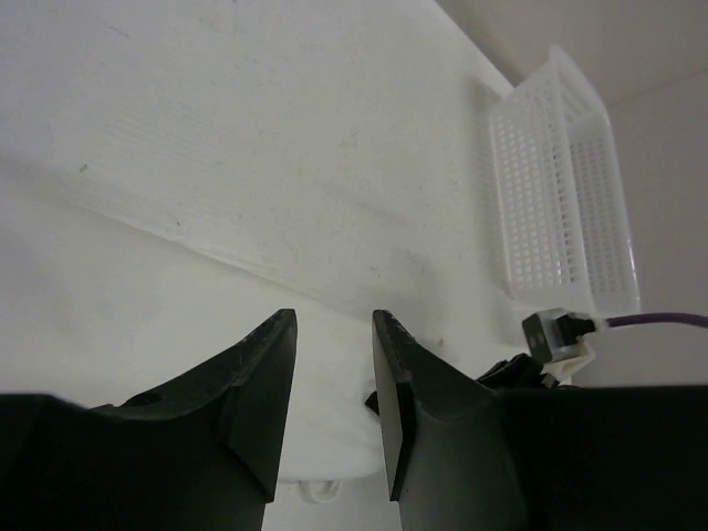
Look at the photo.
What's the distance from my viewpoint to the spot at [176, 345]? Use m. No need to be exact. 0.24 meters
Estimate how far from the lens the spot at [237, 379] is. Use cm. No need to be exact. 9 centimeters
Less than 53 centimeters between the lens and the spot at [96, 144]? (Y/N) Y
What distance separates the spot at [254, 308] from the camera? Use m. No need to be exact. 0.28 meters
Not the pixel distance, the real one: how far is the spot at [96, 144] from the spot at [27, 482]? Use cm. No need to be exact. 23 centimeters
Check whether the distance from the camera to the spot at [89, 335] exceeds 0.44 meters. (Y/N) N
